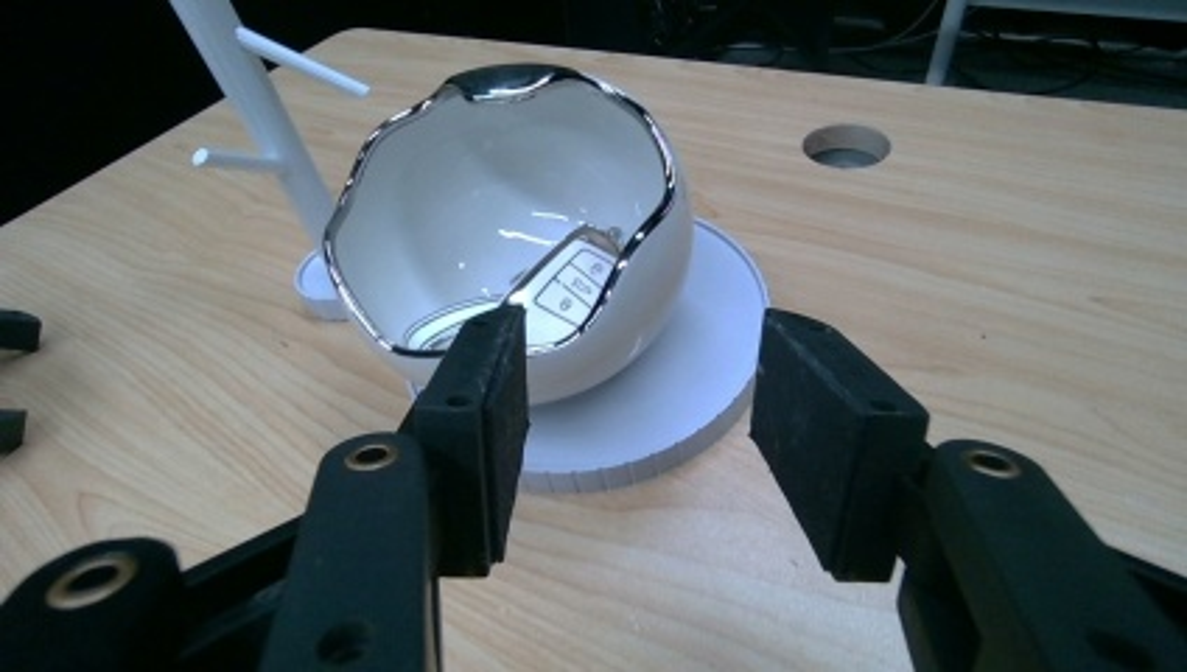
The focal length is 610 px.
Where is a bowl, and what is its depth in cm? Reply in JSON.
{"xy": [513, 203], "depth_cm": 27.9}
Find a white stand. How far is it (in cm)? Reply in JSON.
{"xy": [233, 49], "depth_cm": 24.7}
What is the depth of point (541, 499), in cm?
23.7
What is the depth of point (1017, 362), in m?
0.246
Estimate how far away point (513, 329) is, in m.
0.102
